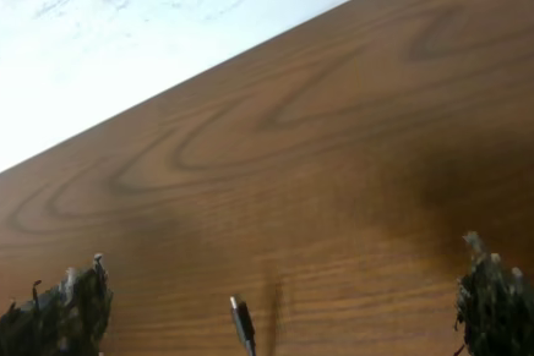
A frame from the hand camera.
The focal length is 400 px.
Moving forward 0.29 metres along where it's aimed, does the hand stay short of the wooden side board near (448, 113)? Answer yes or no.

No.

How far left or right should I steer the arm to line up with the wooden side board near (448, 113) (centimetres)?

It comes to 11.7 centimetres to the right.

